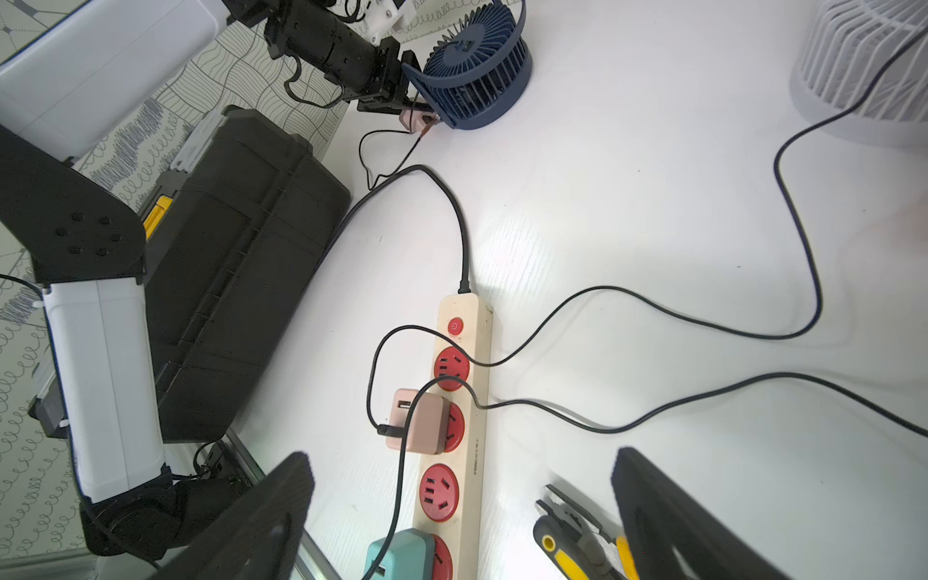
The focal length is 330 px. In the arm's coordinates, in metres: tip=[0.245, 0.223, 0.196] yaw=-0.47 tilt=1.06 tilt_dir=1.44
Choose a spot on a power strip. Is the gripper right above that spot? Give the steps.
Power strip: at (452, 472)
Going straight down, the gripper lands at: (591, 473)
Offset right in the image ≈ -0.102 m
Offset up in the image ≈ 0.001 m
Image right, in the arm's axes = (cos(yaw), sin(yaw)) = (cos(-0.47), sin(-0.47)) = (0.892, -0.453)
Image up, in the arm's axes = (-sin(yaw), cos(yaw)) = (0.453, 0.892)
Move = offset right × image right + offset up × image up = -0.102 × (0.892, -0.453) + 0.001 × (0.453, 0.892) = (-0.091, 0.047) m
Goal = tip + move = (0.245, 0.223) + (-0.091, 0.047) = (0.154, 0.270) m
Distance to move = √((-0.091)² + 0.047²) = 0.102 m
Lined up (within 0.02 m)? 0.102 ≥ 0.02, so no
